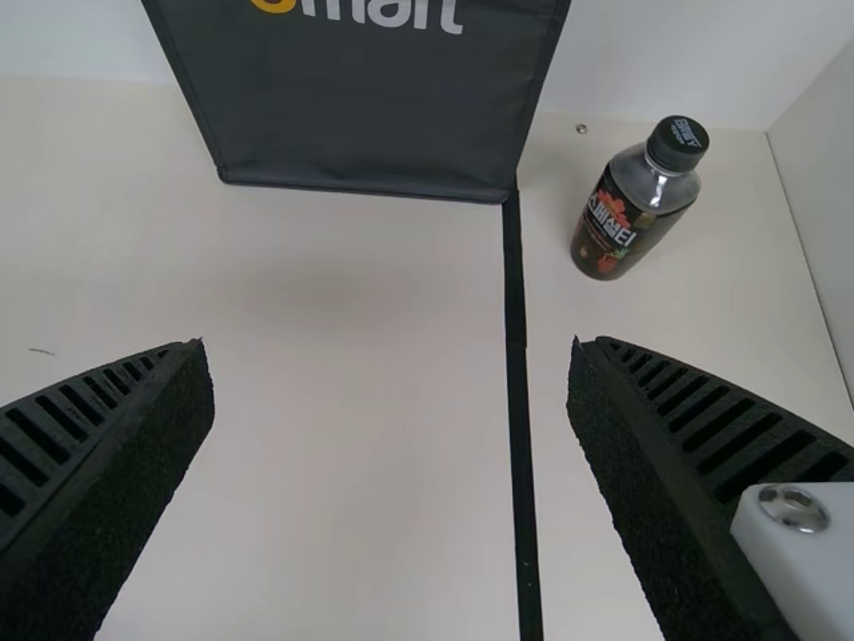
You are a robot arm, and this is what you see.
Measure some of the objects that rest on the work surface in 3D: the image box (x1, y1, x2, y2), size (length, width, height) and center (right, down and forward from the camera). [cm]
1. plastic beverage bottle: [571, 116, 710, 280]; [6.3, 5.2, 16.3]; [17.1, -8.8, 43.9] cm

